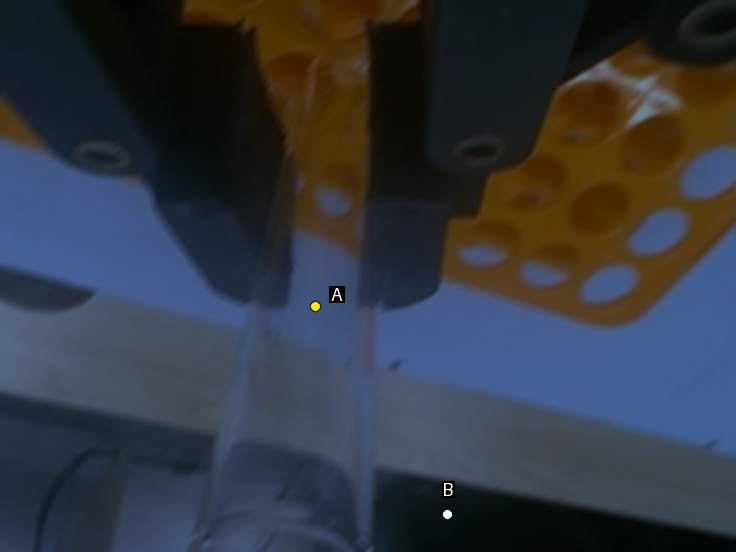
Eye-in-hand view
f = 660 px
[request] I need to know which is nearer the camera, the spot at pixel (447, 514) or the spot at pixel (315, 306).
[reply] The spot at pixel (315, 306)
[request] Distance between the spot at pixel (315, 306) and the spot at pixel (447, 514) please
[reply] 57.8 inches
